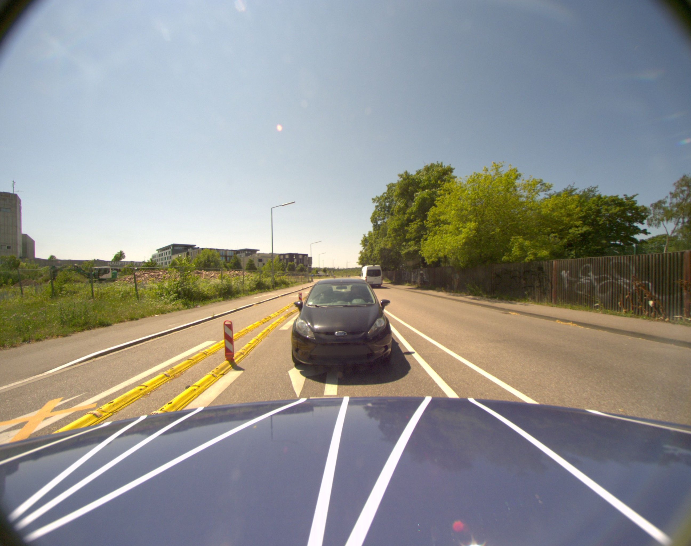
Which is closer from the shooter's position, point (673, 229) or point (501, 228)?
point (501, 228)

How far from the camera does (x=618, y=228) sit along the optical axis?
42.5m

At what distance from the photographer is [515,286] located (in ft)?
43.2

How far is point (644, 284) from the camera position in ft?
25.5

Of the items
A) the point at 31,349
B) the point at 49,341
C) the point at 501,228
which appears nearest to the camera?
the point at 31,349

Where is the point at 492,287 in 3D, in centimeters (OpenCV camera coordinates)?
(896, 71, 1496)

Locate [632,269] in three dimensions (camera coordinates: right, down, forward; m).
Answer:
(9.52, -0.19, 8.08)

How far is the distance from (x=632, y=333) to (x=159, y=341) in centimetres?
1263

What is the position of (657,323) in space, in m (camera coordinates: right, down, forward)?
(9.46, 1.45, 7.38)

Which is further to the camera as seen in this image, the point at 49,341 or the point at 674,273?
the point at 674,273

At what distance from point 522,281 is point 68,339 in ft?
58.0

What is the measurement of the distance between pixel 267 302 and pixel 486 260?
1422 cm

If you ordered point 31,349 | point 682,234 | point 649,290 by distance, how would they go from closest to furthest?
point 31,349, point 649,290, point 682,234

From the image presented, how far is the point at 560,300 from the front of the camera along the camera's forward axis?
416 inches

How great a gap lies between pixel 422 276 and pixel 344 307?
2129 centimetres

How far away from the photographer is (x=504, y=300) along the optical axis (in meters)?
13.4

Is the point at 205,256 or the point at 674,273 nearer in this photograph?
the point at 674,273

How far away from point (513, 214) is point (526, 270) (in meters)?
3.85

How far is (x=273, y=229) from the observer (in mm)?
24345

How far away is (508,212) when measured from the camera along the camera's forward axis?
546 inches

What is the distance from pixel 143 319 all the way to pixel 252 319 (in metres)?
3.81

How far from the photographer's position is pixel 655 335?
20.4 ft

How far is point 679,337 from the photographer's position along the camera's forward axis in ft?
19.8
